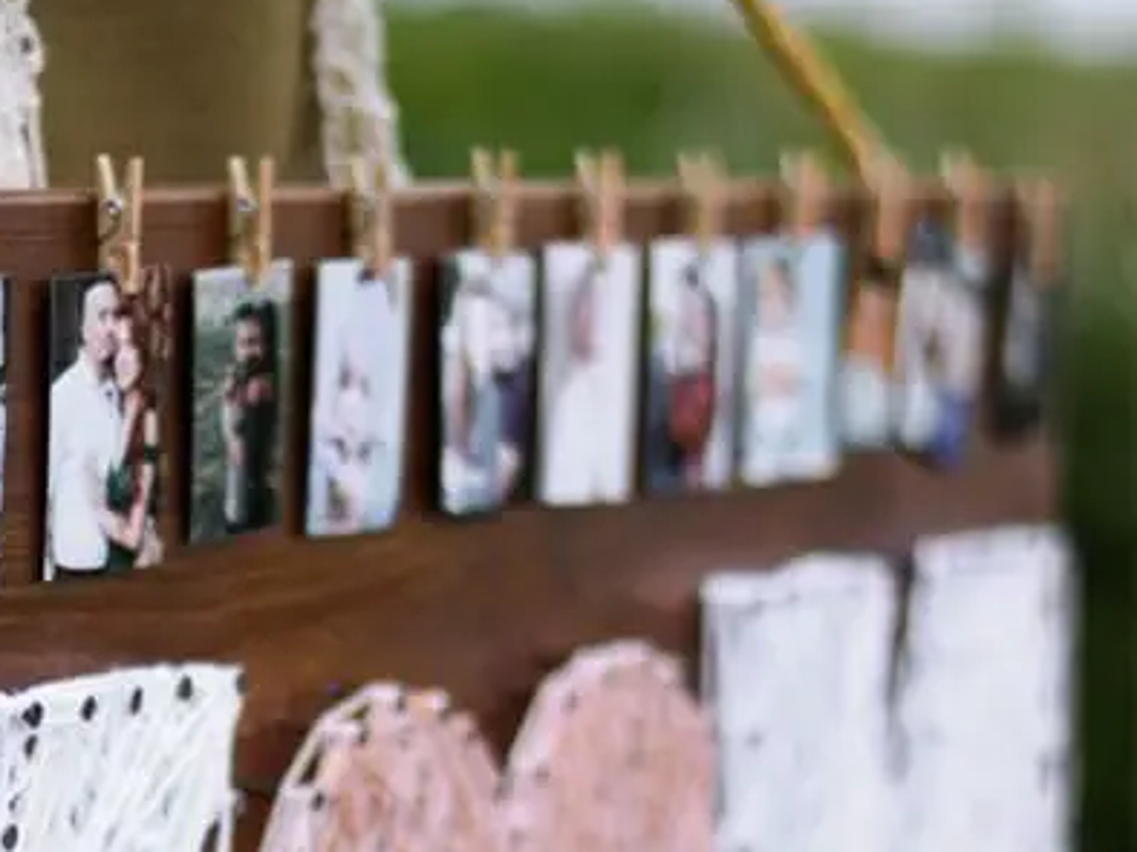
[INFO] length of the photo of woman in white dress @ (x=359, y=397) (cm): 5.3
